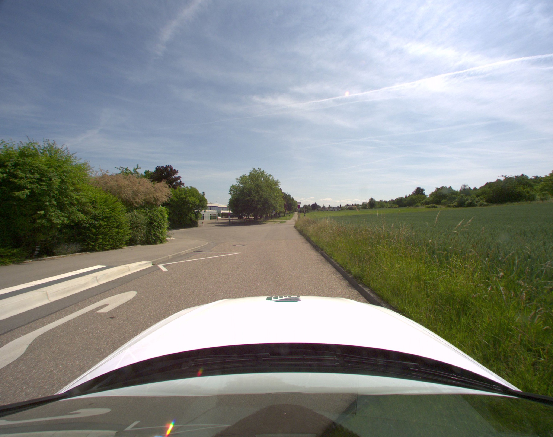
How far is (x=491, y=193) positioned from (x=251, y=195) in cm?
7693

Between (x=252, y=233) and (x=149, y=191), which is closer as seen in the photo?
(x=149, y=191)

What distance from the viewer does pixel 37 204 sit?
246 inches

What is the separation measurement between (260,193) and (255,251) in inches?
1648

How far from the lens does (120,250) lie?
362 inches

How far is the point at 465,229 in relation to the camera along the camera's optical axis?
632 centimetres

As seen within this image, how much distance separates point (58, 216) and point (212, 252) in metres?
5.14

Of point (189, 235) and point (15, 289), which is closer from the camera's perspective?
point (15, 289)

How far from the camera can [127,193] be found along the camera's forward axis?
1115cm

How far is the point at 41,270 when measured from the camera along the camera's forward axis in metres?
5.35

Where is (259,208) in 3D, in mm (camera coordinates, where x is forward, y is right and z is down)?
(49225, -5024, -2077)

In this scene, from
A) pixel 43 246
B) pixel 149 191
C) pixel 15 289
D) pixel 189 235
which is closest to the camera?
pixel 15 289

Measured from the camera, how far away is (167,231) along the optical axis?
13.5m

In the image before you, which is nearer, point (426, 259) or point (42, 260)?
point (426, 259)

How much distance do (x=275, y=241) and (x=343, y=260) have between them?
27.9ft

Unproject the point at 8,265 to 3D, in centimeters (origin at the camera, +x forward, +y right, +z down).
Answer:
(581, -765, 134)

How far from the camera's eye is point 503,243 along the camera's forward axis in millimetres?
3656

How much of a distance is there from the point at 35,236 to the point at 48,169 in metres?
2.23

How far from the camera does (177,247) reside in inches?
423

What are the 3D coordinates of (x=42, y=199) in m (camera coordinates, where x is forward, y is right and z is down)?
(6.23, -7.16, -0.52)

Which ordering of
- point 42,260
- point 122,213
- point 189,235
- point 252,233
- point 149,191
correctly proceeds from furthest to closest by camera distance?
point 189,235 > point 252,233 > point 149,191 > point 122,213 > point 42,260

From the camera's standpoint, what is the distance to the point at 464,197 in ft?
240

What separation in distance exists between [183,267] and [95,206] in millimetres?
5253
